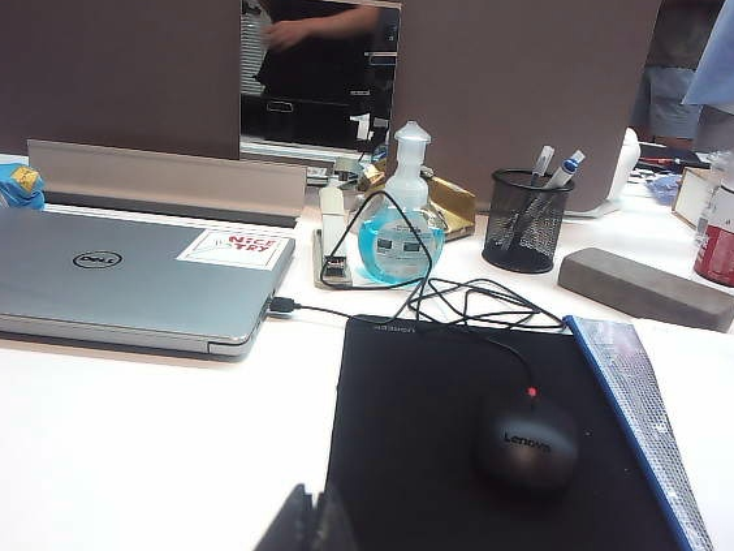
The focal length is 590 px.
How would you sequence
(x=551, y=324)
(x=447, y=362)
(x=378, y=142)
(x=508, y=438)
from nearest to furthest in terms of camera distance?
(x=508, y=438) → (x=447, y=362) → (x=551, y=324) → (x=378, y=142)

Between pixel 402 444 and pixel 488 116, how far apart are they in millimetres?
552

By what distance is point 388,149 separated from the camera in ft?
2.663

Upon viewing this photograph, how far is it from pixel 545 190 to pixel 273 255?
0.989 ft

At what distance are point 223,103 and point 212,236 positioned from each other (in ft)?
0.834

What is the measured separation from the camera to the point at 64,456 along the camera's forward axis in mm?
343

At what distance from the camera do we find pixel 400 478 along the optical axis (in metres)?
0.345

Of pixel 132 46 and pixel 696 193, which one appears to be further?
pixel 696 193

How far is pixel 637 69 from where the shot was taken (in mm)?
773

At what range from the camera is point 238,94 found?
2.581 ft

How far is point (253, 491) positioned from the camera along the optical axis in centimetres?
33.0

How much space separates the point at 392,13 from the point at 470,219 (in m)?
0.274

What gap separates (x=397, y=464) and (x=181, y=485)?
12.4 cm

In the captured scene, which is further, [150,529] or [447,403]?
[447,403]

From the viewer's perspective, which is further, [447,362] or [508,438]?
[447,362]

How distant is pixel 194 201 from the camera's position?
805mm

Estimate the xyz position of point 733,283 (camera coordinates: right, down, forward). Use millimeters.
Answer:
(375, 8, 606)

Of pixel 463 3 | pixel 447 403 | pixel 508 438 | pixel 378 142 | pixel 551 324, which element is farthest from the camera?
pixel 378 142

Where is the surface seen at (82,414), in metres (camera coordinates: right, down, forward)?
(-0.180, 0.088, 0.377)

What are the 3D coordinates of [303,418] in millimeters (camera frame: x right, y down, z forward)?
(-42, 95, 393)

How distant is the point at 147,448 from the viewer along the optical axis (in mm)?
355

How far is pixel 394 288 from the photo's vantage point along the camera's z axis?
23.50 inches

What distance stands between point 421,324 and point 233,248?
0.689ft
